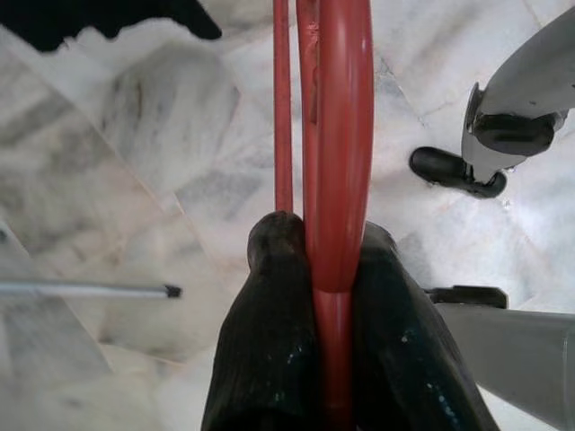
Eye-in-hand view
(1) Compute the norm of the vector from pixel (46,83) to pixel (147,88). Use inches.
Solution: 10.5 inches
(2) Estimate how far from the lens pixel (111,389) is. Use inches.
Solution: 32.3 inches
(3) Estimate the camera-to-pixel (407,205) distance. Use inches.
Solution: 29.1 inches
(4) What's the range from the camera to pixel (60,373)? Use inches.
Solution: 32.9 inches
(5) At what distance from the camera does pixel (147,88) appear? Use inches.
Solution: 33.4 inches
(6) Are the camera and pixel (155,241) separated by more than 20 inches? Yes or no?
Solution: yes
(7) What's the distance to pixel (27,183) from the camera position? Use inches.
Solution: 34.1 inches
